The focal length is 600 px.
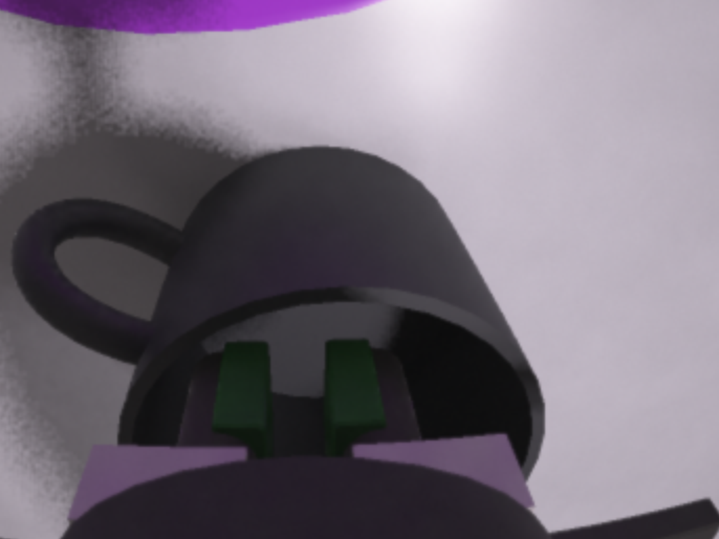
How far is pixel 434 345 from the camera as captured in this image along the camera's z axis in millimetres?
193

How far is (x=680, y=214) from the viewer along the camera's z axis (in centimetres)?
18.9

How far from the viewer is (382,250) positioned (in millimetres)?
112

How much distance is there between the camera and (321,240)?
0.371 ft

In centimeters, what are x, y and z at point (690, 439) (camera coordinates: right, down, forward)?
(15.9, 8.2, 25.1)

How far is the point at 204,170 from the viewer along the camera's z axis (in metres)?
0.163

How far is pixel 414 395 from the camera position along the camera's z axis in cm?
18.7

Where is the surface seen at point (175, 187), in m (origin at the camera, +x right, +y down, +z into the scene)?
(-0.053, -0.023, 0.165)

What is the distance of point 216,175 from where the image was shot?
6.47 inches

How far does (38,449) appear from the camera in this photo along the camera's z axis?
0.692 feet
